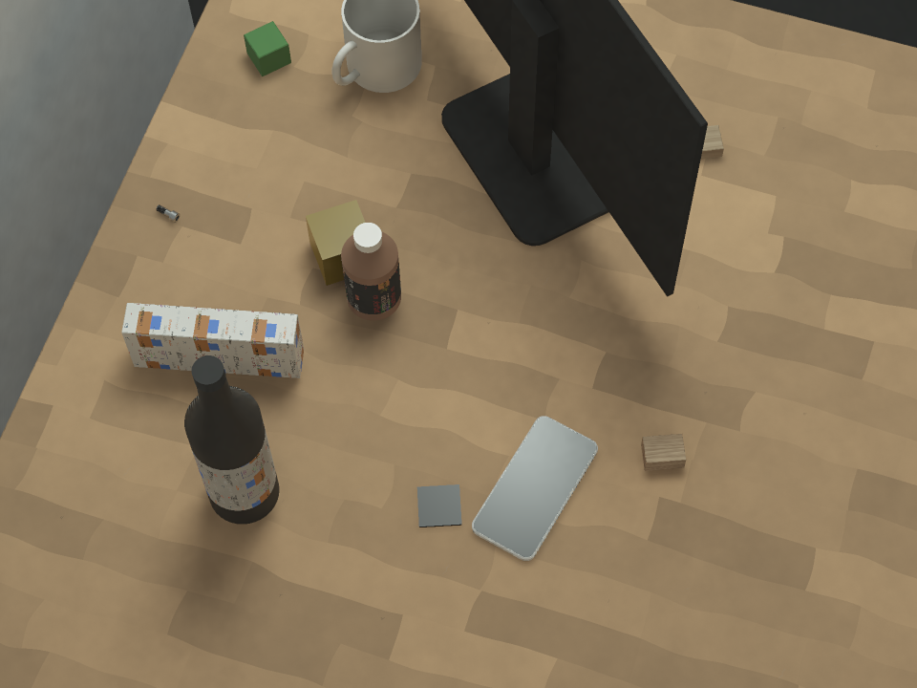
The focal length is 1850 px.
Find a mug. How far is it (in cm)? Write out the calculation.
Location: (380, 56)
Edge pixels: (343, 46), (420, 46)
Apparent size = 420 - 343 = 77 px
Physical size ≈ 9.4 cm
Distance from the camera = focal length * physical size / apparent size = 1850 * 9.4 / 77 = 225.8 cm
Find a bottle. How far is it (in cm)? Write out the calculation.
Location: (372, 272)
Edge pixels: (344, 274), (398, 268)
Apparent size = sqrt((398 - 344)^2 + (274 - 268)^2) = 54 px
Physical size ≈ 5.9 cm
Distance from the camera = focal length * physical size / apparent size = 1850 * 5.9 / 54 = 202.1 cm
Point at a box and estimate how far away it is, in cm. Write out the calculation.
Location: (214, 335)
Edge pixels: (122, 334), (303, 346)
Apparent size = sqrt((303 - 122)^2 + (346 - 334)^2) = 181 px
Physical size ≈ 19.4 cm
Distance from the camera = focal length * physical size / apparent size = 1850 * 19.4 / 181 = 198.3 cm
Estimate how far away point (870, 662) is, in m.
1.900
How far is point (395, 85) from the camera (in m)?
2.208
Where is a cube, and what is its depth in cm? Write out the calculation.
Location: (267, 49)
Edge pixels: (257, 29), (277, 69)
Apparent size = sqrt((277 - 257)^2 + (69 - 29)^2) = 45 px
Physical size ≈ 5.3 cm
Distance from the camera = focal length * physical size / apparent size = 1850 * 5.3 / 45 = 217.9 cm
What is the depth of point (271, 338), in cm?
197.6
